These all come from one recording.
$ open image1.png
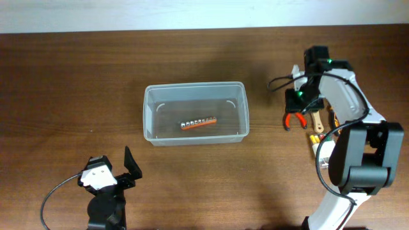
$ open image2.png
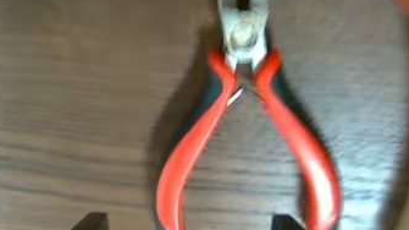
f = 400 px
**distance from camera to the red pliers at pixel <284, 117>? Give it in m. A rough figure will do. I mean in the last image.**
0.13

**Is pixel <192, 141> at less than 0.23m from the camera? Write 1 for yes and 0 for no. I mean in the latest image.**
1

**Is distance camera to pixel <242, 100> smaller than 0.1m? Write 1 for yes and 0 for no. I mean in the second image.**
0

